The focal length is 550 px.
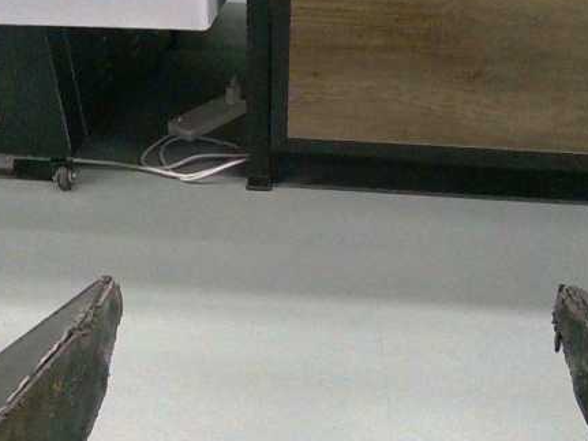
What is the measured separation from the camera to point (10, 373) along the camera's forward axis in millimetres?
72

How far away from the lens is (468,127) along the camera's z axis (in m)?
0.94

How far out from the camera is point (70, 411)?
8.3 centimetres

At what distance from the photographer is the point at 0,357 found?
0.247ft

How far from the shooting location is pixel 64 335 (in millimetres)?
81

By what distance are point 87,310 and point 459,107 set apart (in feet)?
3.00

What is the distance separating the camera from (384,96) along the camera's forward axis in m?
0.92

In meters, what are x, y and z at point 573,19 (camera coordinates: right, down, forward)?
(0.440, -0.315, 0.835)

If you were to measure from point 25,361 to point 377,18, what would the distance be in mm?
851

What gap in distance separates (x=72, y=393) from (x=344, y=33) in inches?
33.33

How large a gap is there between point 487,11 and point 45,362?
88.7cm

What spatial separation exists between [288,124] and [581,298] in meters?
0.90

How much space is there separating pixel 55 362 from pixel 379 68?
2.862 ft

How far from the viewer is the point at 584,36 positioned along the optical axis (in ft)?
2.75

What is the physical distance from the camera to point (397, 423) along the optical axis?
27.28 inches

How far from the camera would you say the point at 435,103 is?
3.008 feet

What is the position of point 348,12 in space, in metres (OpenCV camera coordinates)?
(0.086, -0.326, 0.835)

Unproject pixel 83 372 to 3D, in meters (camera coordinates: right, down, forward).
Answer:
(-0.033, 0.024, 0.086)
